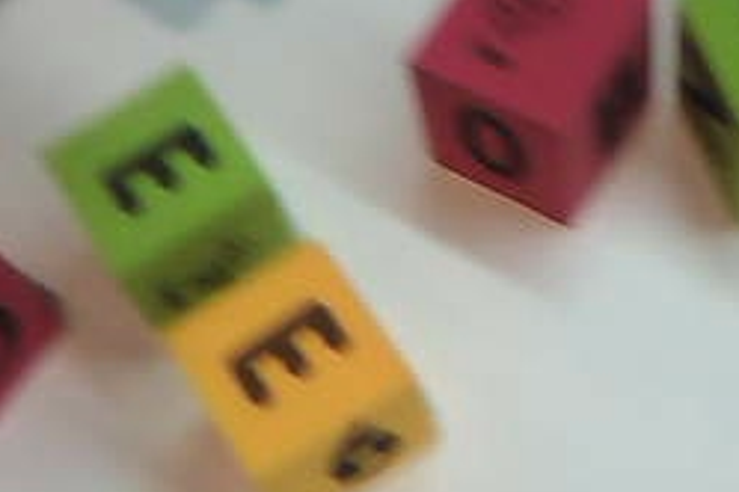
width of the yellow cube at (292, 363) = 5 centimetres
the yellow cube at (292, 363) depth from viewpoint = 35 centimetres
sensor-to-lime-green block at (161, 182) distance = 38 centimetres
